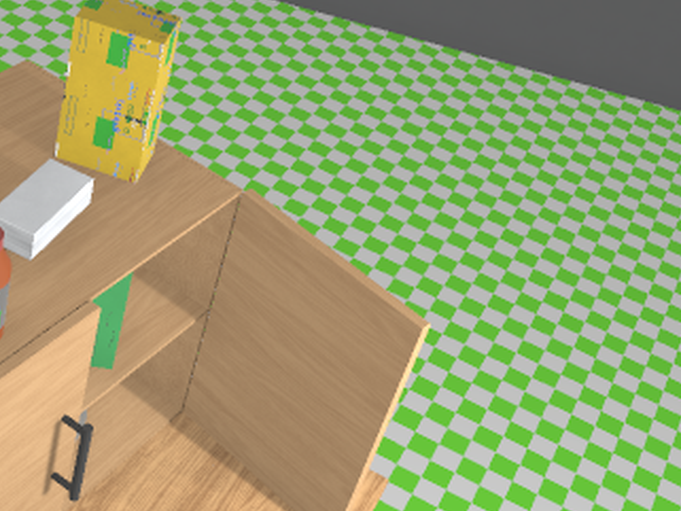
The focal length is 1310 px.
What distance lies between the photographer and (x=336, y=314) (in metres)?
1.383

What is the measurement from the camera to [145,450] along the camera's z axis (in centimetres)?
156.1

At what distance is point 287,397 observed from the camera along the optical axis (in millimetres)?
1483

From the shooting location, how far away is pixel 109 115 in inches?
52.07

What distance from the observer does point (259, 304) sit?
145.5cm
